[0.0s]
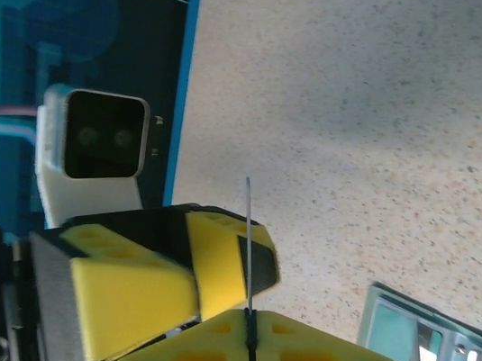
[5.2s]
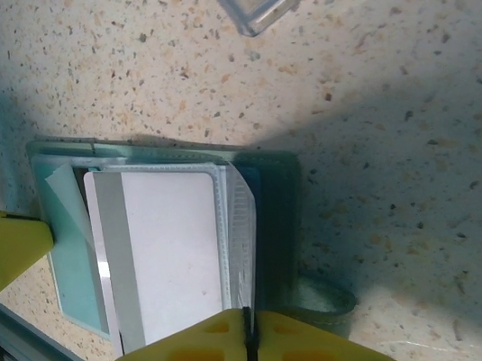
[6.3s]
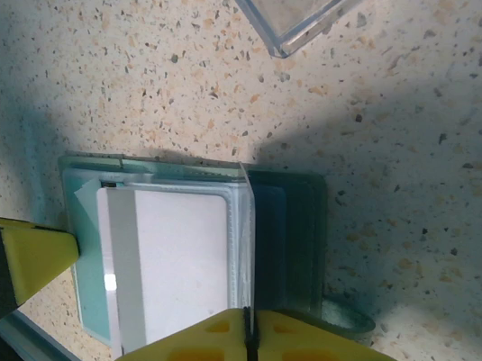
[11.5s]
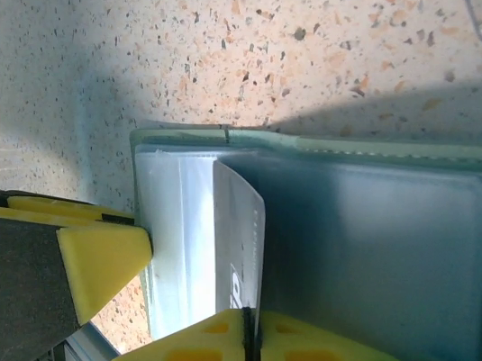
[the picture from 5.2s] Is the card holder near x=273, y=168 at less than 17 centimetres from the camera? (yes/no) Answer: Yes
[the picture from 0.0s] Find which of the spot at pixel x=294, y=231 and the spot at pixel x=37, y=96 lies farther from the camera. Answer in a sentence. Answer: The spot at pixel x=37, y=96 sits farther back.
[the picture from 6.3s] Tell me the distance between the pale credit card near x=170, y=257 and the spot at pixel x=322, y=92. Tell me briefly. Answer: Looks like 8.7 centimetres.
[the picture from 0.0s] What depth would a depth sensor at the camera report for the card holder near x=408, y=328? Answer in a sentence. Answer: It's roughly 26.1 centimetres from the lens.
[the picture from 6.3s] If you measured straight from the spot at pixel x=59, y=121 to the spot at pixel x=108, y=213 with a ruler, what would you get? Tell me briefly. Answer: Straight line: 8.1 centimetres.
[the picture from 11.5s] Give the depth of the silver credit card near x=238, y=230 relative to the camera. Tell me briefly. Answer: Looks like 11.3 centimetres.
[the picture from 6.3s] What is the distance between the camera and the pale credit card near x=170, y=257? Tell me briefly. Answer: 14.3 centimetres, roughly.
